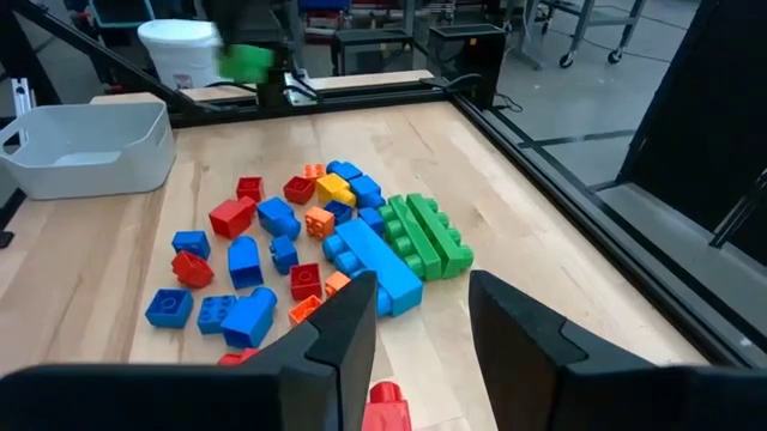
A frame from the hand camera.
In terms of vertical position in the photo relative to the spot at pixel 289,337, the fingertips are further up.
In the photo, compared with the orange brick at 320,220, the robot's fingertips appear lower.
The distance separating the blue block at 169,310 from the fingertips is 0.36 meters.
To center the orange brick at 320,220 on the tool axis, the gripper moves 0.09 meters left and 0.11 meters down.
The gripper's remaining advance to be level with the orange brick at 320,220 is 0.35 meters.
